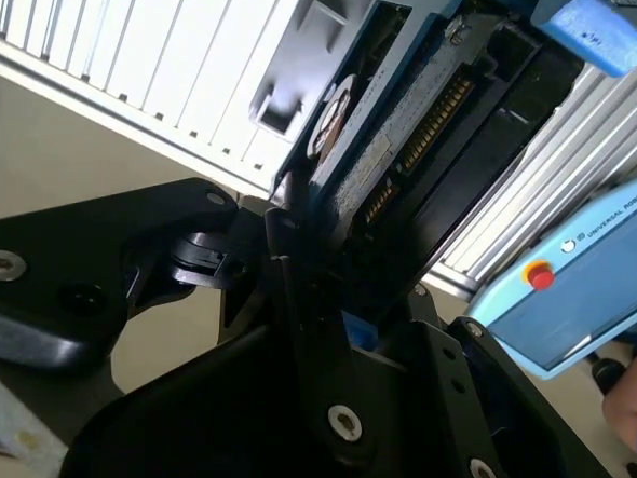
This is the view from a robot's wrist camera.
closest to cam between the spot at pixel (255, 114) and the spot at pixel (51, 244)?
The spot at pixel (51, 244) is nearer the lens.
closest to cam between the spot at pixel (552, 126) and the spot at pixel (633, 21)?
The spot at pixel (633, 21) is nearer the lens.
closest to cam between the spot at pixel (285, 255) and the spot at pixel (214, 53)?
The spot at pixel (285, 255) is nearer the lens.
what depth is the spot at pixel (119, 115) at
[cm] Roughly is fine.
Roughly 46 centimeters from the viewpoint.
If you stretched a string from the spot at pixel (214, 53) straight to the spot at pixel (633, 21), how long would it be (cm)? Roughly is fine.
Roughly 40 centimeters in a straight line.
